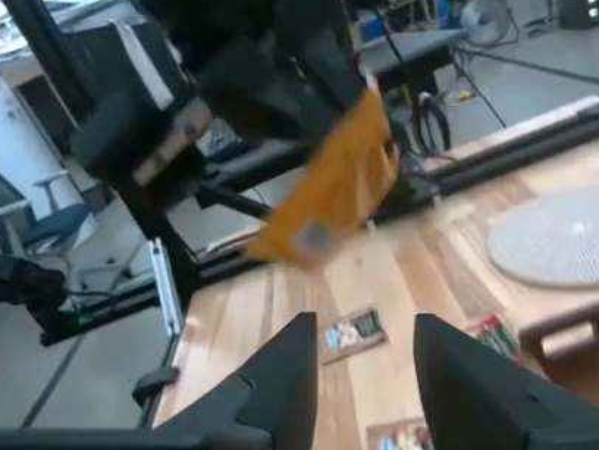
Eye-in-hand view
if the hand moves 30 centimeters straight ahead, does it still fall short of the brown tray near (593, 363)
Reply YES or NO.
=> NO
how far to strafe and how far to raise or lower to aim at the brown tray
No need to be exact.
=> 20 centimeters to the right / 16 centimeters down
